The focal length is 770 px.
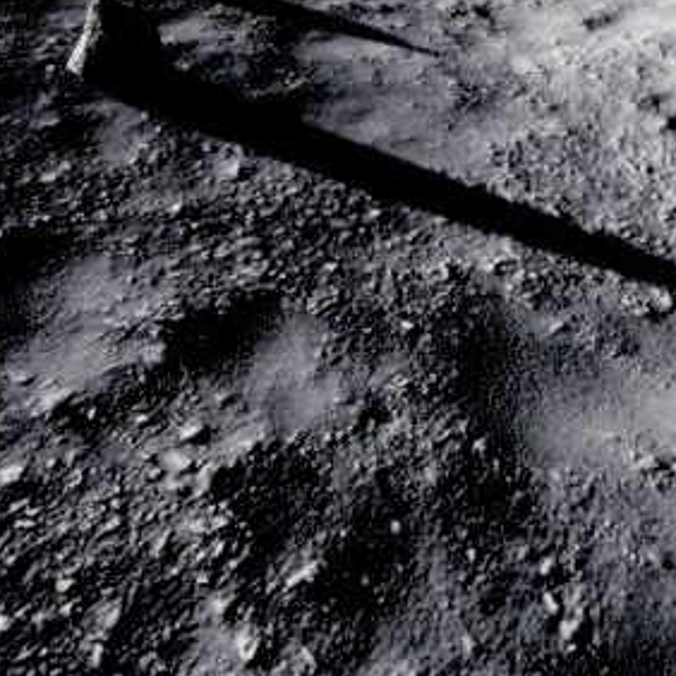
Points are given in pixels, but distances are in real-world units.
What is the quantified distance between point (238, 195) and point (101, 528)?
2277 millimetres

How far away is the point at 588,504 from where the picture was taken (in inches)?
119

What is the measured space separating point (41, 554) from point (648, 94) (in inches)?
218

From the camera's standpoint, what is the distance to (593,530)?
2938mm

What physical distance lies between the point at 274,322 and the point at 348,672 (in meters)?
1.57

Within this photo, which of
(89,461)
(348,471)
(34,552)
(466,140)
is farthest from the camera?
(466,140)

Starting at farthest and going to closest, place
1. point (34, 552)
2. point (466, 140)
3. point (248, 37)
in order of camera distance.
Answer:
point (248, 37) → point (466, 140) → point (34, 552)

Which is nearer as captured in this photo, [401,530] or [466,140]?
[401,530]

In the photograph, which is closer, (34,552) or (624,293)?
(34,552)

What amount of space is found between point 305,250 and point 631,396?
160cm

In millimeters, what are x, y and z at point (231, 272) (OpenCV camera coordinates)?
(-533, -327, 3671)

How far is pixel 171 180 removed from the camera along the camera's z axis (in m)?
4.20

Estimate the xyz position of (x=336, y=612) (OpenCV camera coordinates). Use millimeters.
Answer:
(-25, 840, 2460)

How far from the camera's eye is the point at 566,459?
3185 mm

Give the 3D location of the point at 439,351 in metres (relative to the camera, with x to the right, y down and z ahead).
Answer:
(0.42, 0.05, 3.54)

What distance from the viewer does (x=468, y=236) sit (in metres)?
4.35

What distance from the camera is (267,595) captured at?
244 centimetres

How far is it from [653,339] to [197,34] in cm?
418

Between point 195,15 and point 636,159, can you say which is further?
point 195,15

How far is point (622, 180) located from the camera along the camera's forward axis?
520 cm

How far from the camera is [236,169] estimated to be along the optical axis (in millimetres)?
4447

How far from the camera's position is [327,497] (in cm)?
279

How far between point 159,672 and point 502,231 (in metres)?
3.08
